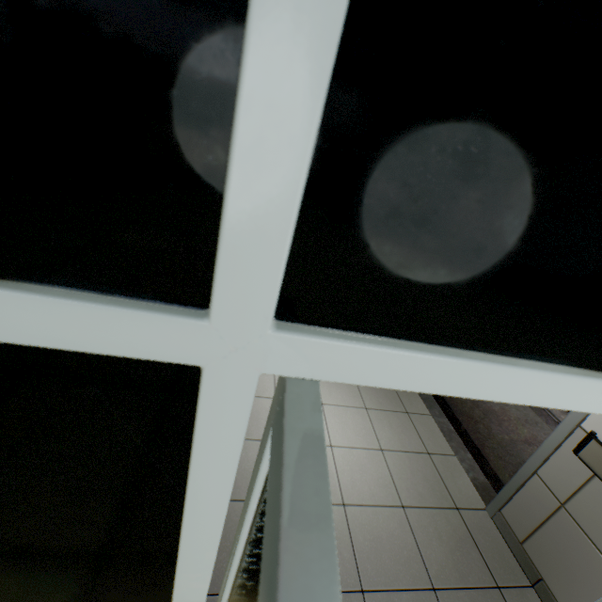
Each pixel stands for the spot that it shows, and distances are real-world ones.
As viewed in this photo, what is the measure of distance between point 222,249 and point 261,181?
8 cm

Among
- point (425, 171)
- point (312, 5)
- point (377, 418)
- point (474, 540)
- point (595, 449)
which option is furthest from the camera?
point (377, 418)

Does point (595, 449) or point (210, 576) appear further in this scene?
point (595, 449)

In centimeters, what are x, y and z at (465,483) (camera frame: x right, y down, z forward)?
(149, 165, 273)

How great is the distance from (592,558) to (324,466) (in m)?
2.70

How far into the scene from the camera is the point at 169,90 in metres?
0.27

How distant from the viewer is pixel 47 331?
1.10 ft

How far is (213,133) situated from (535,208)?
37cm

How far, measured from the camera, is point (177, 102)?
274 millimetres

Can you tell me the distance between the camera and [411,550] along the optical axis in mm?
2117

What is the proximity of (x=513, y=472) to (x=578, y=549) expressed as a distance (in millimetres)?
1130

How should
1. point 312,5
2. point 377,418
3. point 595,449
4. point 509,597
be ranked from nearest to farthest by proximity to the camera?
point 312,5, point 595,449, point 509,597, point 377,418

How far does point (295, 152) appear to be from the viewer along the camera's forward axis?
0.91ft

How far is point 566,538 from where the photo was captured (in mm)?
1971

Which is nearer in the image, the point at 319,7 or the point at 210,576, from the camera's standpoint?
the point at 319,7

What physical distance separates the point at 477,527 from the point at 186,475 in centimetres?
288

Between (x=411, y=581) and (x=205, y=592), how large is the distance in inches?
77.8

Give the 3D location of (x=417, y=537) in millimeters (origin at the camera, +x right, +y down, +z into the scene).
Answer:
(852, 1735, 2207)

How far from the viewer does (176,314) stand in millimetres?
348

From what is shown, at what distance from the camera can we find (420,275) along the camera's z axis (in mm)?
383

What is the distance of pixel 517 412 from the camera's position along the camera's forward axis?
12.7 feet

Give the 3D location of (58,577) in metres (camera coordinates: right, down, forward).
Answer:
(-0.51, 0.58, 0.63)
